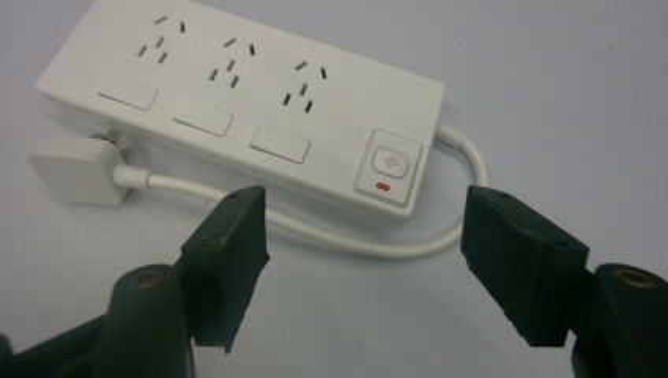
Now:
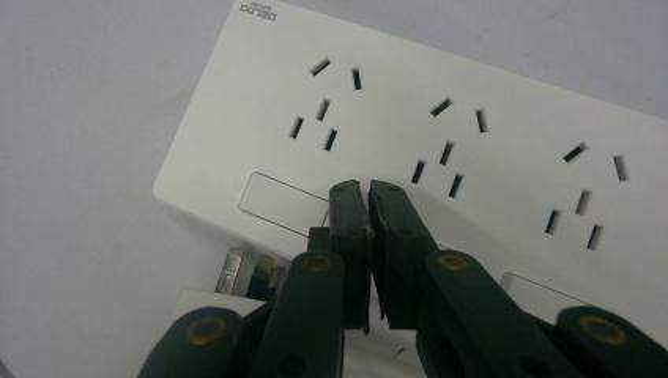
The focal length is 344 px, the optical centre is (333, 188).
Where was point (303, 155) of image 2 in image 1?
[144, 65]
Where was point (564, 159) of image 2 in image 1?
[295, 69]
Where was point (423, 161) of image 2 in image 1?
[216, 69]
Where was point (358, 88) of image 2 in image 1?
[182, 32]
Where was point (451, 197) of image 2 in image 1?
[232, 88]
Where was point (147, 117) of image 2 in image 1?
[40, 58]
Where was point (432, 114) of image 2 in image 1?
[224, 46]
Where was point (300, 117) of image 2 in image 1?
[145, 45]
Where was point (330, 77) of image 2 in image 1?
[166, 26]
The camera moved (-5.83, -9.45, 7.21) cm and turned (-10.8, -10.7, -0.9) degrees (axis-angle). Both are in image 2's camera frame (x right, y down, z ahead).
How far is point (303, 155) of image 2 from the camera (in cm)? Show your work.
Same point in image 1: (144, 65)
Lens distortion: small
Without the rotation = (144, 65) rotated by (10.8, 10.7, 0.9) degrees = (211, -3)
Disparity in y = -3 - 155 = -158 px
Pixels from centre = -3 - 188 = -191 px
Depth = (focal length * move down - pixels from centre * move ahead) / disparity = (344 * (-9.45) - (-191) * 7.21) / (-158) = (-3250.8 - (-1377.11)) / (-158) = -1873.69 / (-158) = 11.9 cm
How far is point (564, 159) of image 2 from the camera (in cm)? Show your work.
Same point in image 1: (295, 69)
Lens distortion: small
Without the rotation = (295, 69) rotated by (10.8, 10.7, 0.9) degrees = (362, -9)
Disparity in x = 362 - 564 = -202 px
Pixels from centre = 362 - 333 = 29 px
Depth = (focal length * move right - pixels from centre * move ahead) / disparity = (344 * (-5.83) - 29 * 7.21) / (-202) = (-2005.52 - 209.09) / (-202) = -2214.61 / (-202) = 11.0 cm
